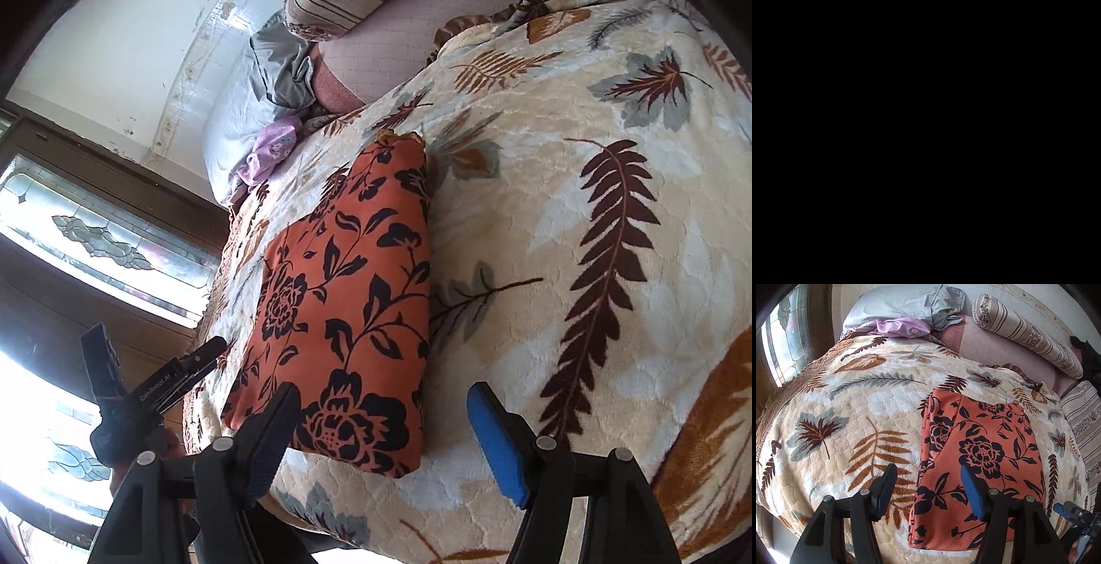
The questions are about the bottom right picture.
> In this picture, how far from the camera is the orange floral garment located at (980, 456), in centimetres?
About 18.3 centimetres
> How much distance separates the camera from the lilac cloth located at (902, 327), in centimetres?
About 39.2 centimetres
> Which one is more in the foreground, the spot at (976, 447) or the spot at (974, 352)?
The spot at (976, 447)
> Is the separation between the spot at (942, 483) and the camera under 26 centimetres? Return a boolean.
True
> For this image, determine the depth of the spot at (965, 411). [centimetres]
About 23.1 centimetres
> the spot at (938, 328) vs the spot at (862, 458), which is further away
The spot at (938, 328)
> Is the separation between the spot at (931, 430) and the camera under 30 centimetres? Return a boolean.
True
